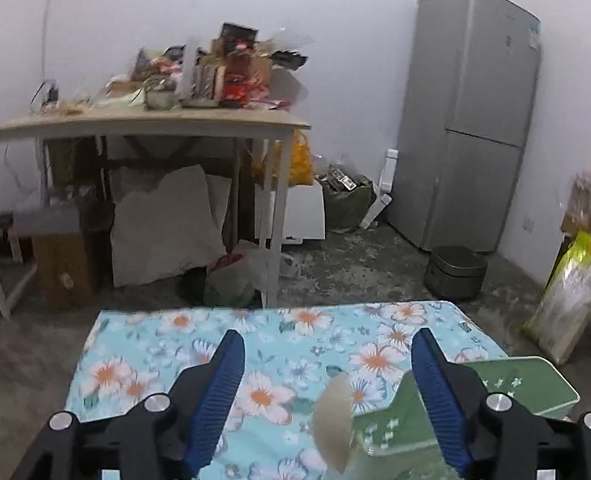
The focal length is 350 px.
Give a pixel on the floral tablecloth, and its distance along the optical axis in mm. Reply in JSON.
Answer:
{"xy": [144, 354], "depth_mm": 364}

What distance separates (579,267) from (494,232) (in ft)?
3.17

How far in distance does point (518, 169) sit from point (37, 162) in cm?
276.6

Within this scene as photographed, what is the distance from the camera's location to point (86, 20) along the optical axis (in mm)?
1623

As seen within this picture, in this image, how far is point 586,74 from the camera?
4.199 ft

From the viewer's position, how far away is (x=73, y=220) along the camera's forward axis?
1.06m

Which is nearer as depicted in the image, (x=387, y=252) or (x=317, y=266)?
(x=317, y=266)

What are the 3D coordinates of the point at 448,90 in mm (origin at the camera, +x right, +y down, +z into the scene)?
(825, -840, 1658)

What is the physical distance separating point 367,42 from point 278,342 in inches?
85.11

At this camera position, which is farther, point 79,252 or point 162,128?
point 79,252

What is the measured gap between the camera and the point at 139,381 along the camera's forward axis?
327 millimetres

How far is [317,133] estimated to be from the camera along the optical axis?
2.17 meters

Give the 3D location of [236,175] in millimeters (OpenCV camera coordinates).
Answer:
(-288, -311, 1645)

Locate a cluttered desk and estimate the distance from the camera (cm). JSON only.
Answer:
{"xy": [129, 123], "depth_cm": 82.0}

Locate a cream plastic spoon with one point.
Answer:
(334,426)

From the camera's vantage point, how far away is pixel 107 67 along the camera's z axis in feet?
5.85

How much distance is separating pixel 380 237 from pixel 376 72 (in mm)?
1100

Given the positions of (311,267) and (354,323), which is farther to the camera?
(311,267)

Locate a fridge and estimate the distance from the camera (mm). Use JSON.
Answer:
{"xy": [469, 117], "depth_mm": 1647}

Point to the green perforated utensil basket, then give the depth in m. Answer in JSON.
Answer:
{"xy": [401, 474], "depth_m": 0.160}

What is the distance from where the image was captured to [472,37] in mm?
1451

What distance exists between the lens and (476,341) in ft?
1.46
